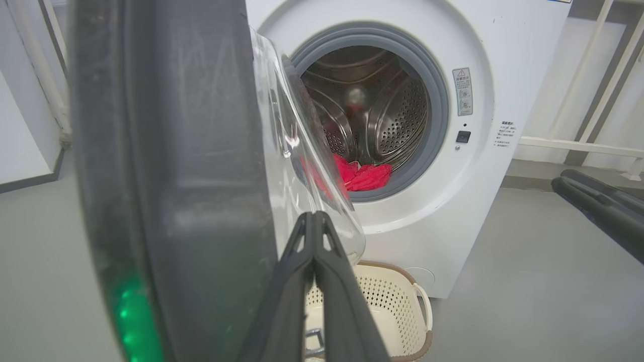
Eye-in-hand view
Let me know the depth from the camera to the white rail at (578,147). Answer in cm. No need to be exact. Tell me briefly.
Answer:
Approximately 128 centimetres.
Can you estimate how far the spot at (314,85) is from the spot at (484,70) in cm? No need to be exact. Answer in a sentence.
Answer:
It's about 50 centimetres.
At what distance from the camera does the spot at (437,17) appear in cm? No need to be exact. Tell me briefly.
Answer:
37 centimetres or so.
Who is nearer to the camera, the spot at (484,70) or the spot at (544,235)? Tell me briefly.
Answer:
Closer: the spot at (484,70)
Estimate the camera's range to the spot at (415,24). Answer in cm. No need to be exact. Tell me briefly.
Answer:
Roughly 37 centimetres.
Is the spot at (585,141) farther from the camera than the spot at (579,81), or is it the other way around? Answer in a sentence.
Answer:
That would be the spot at (585,141).
